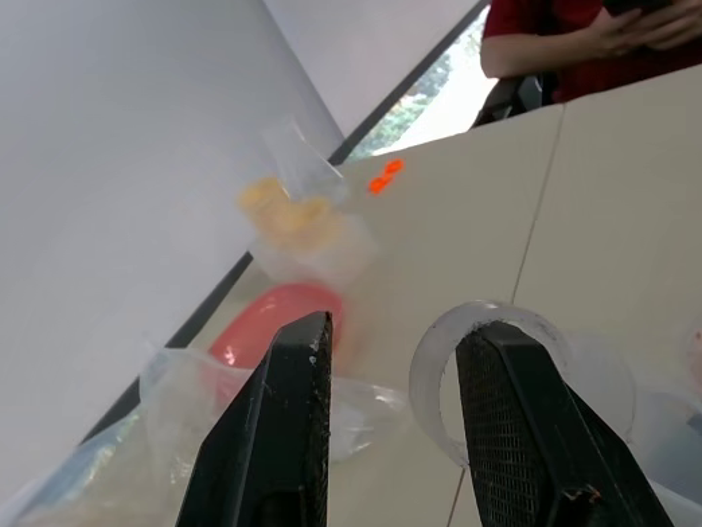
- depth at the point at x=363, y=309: 19.9 in.
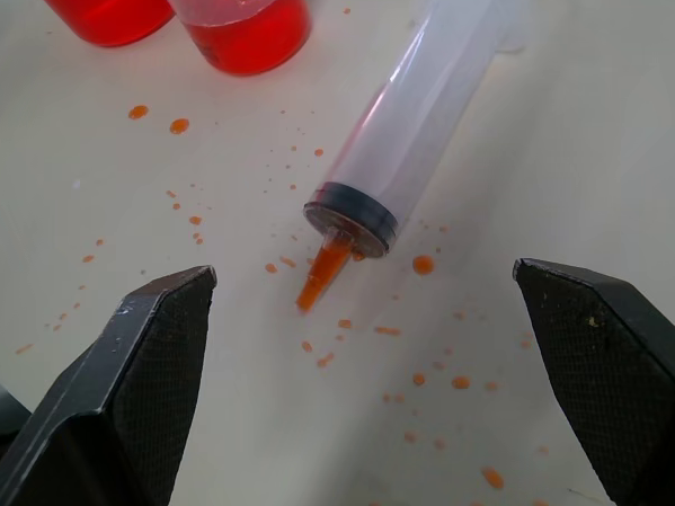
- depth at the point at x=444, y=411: 6.0 in.
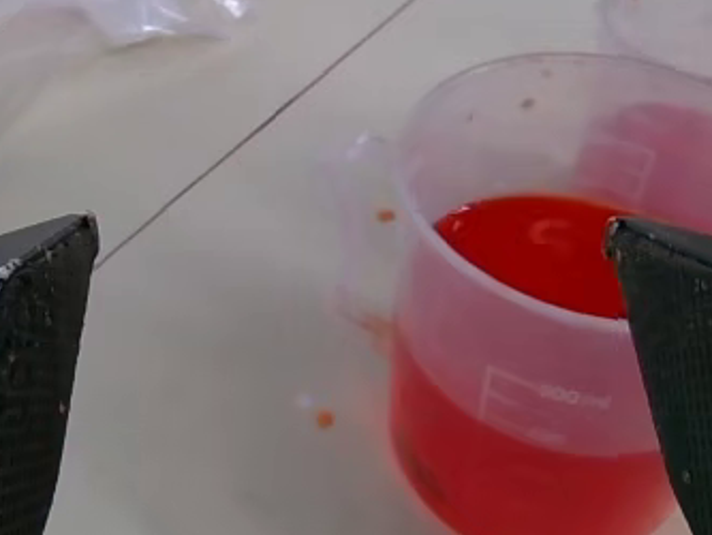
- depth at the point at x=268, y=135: 14.3 in.
